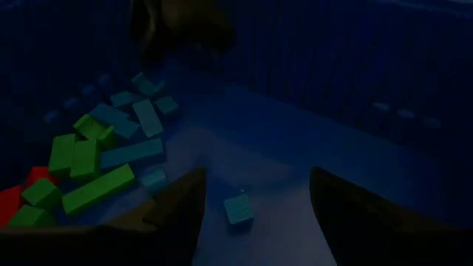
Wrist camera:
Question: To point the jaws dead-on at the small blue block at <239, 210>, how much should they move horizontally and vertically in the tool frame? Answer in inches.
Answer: 0.4 inches left and 4.8 inches down

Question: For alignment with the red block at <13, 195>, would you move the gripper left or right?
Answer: Left

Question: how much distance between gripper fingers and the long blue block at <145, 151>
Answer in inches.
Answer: 11.0 inches

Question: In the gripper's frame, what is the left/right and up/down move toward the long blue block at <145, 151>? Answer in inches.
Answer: 5.8 inches left and 3.4 inches down

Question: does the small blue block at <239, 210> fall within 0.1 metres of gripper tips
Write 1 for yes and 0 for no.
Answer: 0

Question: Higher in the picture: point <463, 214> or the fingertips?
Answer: The fingertips

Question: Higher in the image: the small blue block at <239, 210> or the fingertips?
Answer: The fingertips

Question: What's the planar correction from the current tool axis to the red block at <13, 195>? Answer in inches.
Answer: 11.5 inches left and 4.6 inches down

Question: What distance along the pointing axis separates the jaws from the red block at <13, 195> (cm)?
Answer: 15.5 centimetres

